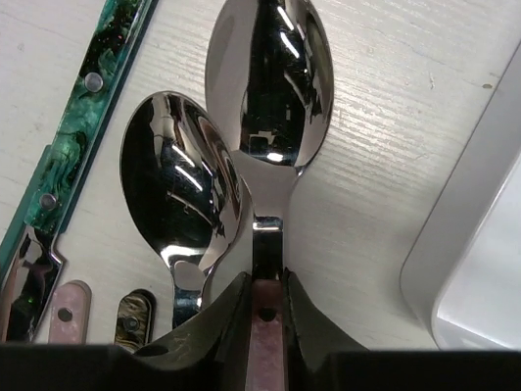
Give me a length estimate for the silver spoon at 181,184. (Unit: cm)
Answer: 6.1 cm.
Tell which is farther away: the knife at 31,262 or the silver spoon at 181,184.
Answer: The knife.
How much jaw opening does the silver spoon at 181,184 require (cm)?
Answer: 3.8 cm.
Depth to the white tray, please. (Unit: cm)
Answer: 14.4 cm.
Can you measure the white tray at 499,274 to the silver spoon at 181,184 (cm)?
Answer: 12.1 cm.
